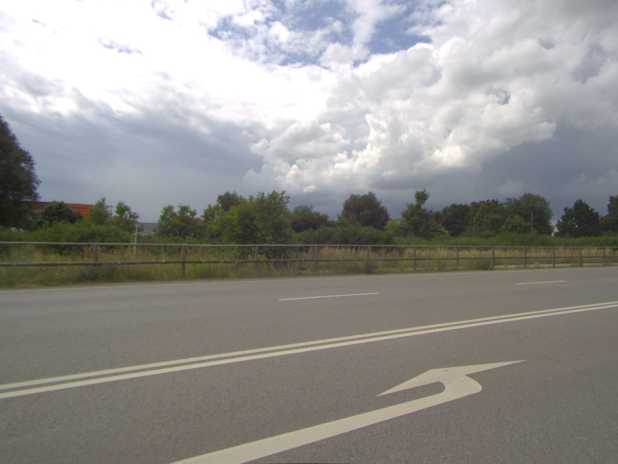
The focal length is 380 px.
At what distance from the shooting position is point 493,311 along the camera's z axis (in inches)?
302

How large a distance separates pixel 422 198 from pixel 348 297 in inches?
1741

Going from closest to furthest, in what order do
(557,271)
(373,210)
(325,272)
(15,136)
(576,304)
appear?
(576,304) < (325,272) < (557,271) < (15,136) < (373,210)

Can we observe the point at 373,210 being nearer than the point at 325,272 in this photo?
No

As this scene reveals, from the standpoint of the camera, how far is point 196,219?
39.4 metres

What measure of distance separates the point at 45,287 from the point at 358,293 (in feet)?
25.5

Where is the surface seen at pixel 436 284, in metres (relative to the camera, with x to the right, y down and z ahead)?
(3.97, 1.56, 11.78)

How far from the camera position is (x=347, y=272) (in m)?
14.5

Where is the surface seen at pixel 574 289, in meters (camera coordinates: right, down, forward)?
(7.80, 1.62, 11.09)

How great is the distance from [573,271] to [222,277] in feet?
50.8

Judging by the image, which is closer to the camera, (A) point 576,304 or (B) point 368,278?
(A) point 576,304

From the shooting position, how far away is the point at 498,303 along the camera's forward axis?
8.54 metres

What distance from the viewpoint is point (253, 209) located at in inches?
768

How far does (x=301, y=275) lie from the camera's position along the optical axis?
13.4 metres

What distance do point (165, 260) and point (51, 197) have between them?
54.6 metres

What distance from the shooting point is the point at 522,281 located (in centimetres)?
1295

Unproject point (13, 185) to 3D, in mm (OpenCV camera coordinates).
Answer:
(-21882, -3305, 28379)

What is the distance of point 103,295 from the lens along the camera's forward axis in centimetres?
858

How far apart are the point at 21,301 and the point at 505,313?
376 inches

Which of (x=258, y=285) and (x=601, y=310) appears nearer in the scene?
(x=601, y=310)

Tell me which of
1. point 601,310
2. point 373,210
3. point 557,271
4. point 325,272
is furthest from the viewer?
point 373,210

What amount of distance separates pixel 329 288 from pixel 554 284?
7.70m

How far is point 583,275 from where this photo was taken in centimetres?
1540
